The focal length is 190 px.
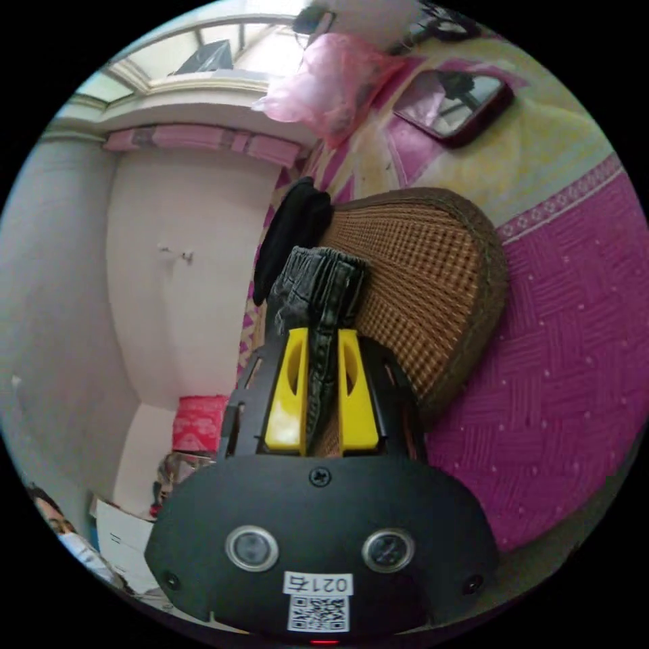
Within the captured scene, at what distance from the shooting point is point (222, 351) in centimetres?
251.7

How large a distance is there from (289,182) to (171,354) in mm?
2781

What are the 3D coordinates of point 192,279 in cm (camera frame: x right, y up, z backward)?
(-158.1, 59.7, -186.0)

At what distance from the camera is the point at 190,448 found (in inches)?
87.50

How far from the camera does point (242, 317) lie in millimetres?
2320

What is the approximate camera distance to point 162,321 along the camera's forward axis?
199.6 centimetres

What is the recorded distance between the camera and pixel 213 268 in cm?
187.7

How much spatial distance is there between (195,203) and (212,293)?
104.6 cm

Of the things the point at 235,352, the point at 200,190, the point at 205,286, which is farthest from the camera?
the point at 235,352

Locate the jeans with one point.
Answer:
(318, 284)

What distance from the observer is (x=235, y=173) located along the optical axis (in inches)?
54.49

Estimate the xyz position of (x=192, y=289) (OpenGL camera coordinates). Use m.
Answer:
(-1.623, 0.492, -1.927)

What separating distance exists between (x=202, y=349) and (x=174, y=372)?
2.567ft

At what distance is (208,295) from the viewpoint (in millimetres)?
2030

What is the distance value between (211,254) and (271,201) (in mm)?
862

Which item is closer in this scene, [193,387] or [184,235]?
[184,235]

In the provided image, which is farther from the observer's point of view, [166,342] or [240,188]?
[166,342]

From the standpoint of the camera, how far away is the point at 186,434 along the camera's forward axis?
7.718ft
